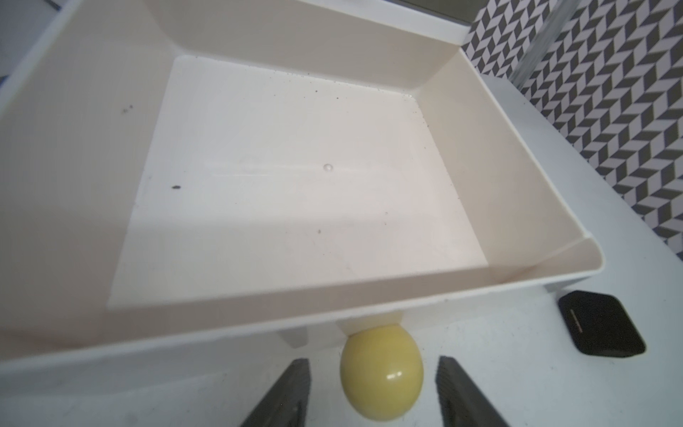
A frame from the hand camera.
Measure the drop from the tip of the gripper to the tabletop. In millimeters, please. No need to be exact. 74mm
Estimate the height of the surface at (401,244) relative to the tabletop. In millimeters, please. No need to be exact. 35mm
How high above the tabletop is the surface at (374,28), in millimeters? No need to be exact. 119mm
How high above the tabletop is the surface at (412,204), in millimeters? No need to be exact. 41mm
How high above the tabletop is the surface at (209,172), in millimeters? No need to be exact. 39mm
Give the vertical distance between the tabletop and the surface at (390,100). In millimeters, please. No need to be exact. 61mm
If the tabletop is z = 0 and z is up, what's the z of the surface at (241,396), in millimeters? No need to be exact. 0mm
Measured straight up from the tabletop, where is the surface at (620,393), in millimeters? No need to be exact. 0mm
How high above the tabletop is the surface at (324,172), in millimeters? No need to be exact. 43mm
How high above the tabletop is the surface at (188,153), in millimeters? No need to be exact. 41mm
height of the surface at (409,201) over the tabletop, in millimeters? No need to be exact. 42mm
